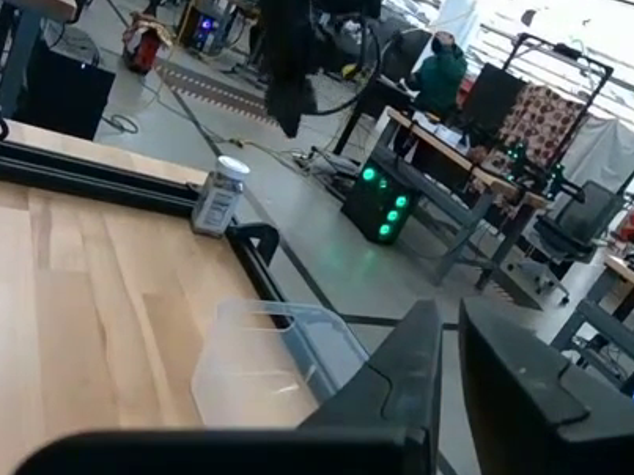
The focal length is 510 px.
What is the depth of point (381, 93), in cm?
393.7
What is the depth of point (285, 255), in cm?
274.3
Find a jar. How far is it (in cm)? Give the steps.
Location: (221, 195)
Edges: (206, 234), (233, 158)
Size in pixels = √((233 − 206)² + (234 − 158)²) = 81 px
Real size ≈ 11.3 cm
Distance = focal length × real size / size in pixels = 510 × 11.3 / 81 = 71.1 cm
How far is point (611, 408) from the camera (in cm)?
6.3
